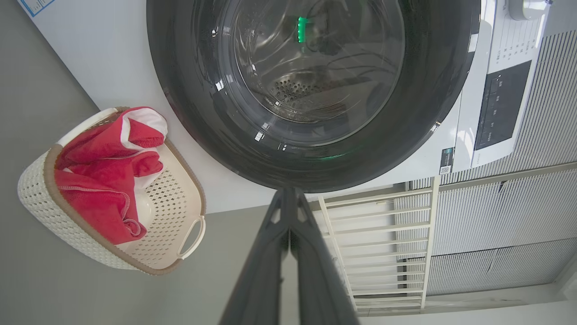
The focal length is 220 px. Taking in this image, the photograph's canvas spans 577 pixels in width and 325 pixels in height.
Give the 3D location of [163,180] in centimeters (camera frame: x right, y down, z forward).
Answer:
(-28.8, 5.4, 50.8)

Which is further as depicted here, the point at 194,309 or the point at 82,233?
the point at 194,309

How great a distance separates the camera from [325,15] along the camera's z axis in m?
0.355

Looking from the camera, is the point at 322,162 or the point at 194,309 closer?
the point at 322,162

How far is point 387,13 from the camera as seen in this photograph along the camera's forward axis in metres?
0.321

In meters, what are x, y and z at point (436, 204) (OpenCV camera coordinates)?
(0.974, 0.306, 1.419)

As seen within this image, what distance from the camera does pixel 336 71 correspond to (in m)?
0.395

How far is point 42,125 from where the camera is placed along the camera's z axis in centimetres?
35.5

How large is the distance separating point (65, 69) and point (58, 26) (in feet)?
0.271

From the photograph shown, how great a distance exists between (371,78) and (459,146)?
0.763 ft

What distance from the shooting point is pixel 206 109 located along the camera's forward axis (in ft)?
1.279

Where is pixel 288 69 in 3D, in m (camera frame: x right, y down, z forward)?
(0.002, -0.164, 0.408)

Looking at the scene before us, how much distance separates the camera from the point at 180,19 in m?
0.311

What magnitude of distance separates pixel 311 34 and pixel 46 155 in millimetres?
420

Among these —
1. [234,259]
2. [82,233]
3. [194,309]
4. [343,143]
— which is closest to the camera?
[82,233]

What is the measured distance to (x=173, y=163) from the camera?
0.487m

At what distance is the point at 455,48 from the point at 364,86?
136mm

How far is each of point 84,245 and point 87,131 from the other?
0.567 ft

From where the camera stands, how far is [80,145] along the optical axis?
0.347 metres

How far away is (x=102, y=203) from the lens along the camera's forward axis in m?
0.332

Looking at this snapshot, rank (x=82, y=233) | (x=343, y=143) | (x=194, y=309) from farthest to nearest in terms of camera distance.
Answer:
(x=194, y=309)
(x=343, y=143)
(x=82, y=233)

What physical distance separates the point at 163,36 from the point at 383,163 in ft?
1.378
